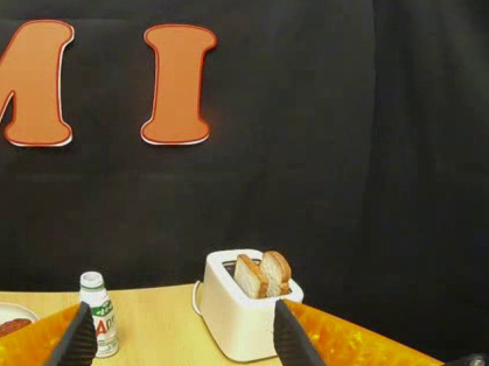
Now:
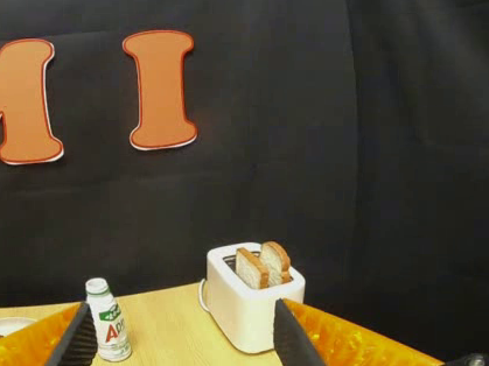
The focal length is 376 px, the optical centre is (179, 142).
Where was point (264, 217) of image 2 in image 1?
[267, 224]
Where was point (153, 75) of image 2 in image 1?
[171, 69]
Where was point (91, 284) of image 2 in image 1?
[86, 278]
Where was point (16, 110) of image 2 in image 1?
[29, 90]
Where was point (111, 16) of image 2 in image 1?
[135, 6]
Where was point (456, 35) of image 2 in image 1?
[481, 59]
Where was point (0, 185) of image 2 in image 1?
[3, 166]
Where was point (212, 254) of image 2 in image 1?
[212, 258]
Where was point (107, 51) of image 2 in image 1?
[128, 41]
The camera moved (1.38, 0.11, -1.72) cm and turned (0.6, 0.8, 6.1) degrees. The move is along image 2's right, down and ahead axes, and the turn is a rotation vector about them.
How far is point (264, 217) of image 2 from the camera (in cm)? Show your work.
In image 1: (267, 224)
Lens distortion: too large to triangulate
Estimated depth ≈ 90.7 cm
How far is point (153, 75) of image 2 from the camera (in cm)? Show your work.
In image 1: (171, 69)
Lens distortion: too large to triangulate
Estimated depth ≈ 79.9 cm
